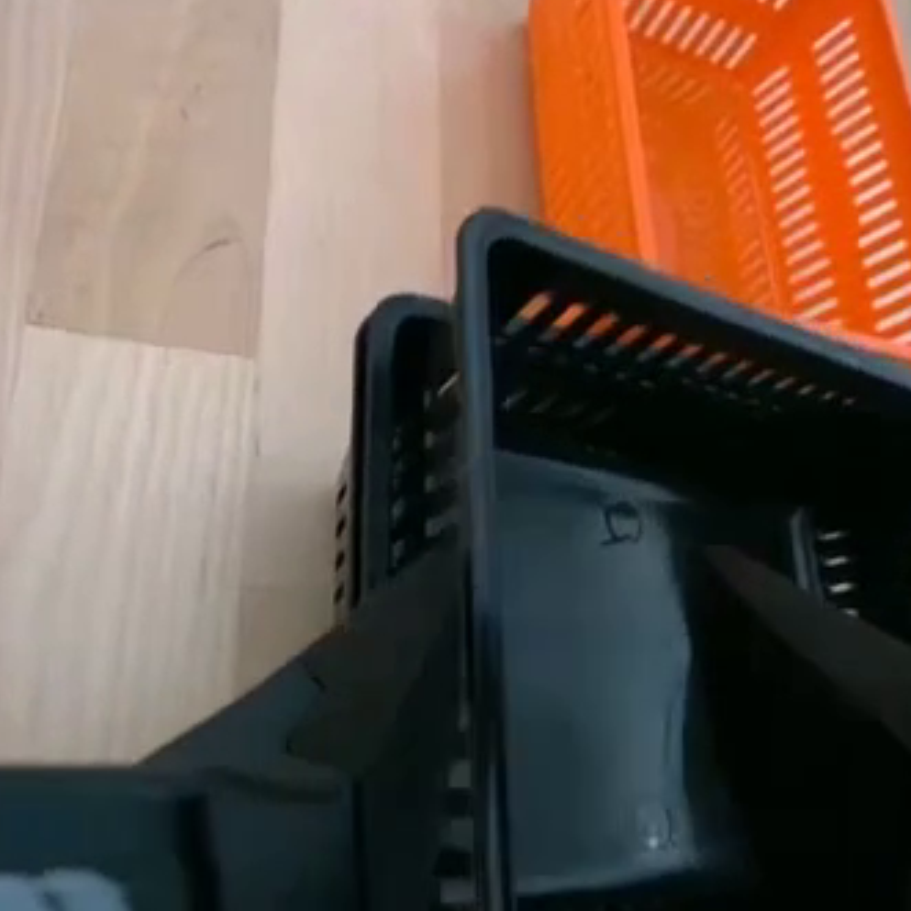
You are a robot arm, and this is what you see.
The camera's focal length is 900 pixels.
### Left/right offset of the black basket at (678, 425) with respect to the end effector? [inches] Answer in JSON. Use signs: + is right.
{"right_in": 1.1}

### If we only count the gripper's forward direction, how far is the black basket at (678, 425) from the fingertips? [inches] Answer in JSON.
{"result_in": 3.0}

